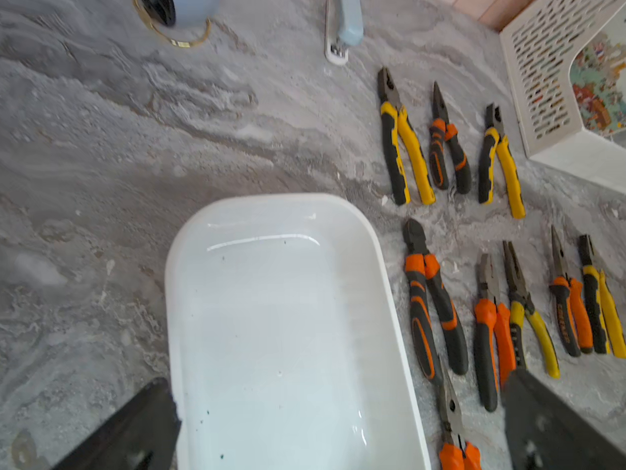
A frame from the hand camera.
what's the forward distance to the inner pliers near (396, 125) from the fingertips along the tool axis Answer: About 34.1 cm, forward only.
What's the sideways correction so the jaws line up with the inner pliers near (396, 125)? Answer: Maybe 6.9 cm right.
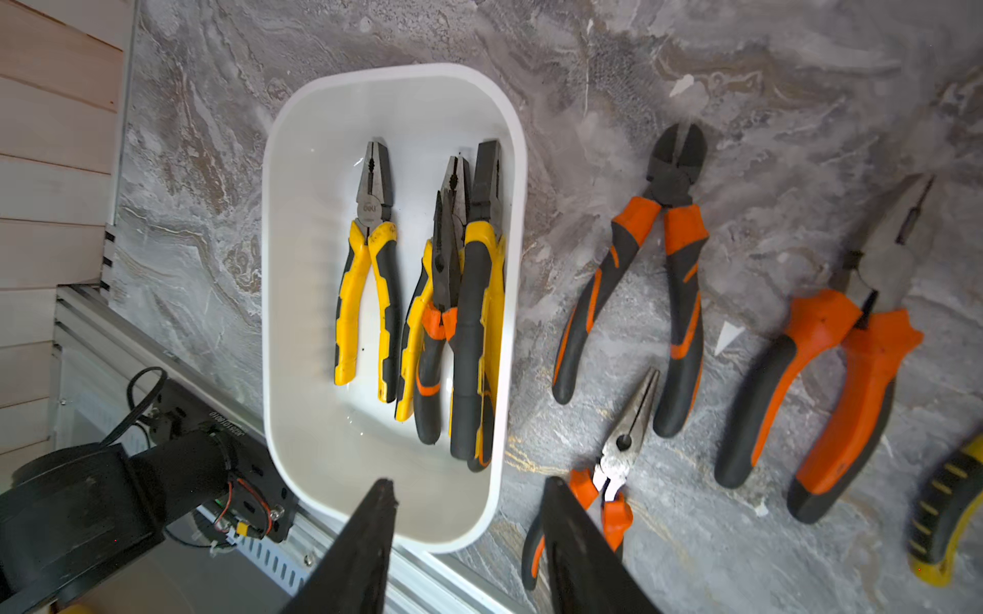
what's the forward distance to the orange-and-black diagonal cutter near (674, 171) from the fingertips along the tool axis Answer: About 13.2 cm, forward only.
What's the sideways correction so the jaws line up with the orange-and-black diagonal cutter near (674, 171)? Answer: Maybe 10.6 cm right.
